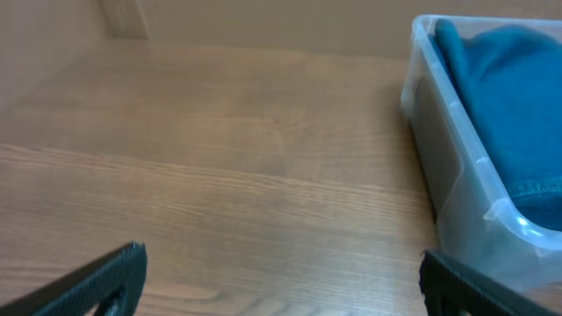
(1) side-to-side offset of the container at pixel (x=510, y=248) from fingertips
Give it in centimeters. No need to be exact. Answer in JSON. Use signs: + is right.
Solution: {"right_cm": 18}
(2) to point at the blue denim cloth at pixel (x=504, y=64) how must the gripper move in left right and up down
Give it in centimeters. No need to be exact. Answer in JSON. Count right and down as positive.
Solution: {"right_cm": 29, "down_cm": -2}
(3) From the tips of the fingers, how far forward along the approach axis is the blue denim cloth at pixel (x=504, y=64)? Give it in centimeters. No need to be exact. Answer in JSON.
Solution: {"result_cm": 31}
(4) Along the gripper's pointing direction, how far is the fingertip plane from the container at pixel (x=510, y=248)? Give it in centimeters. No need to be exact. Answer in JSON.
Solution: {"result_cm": 10}
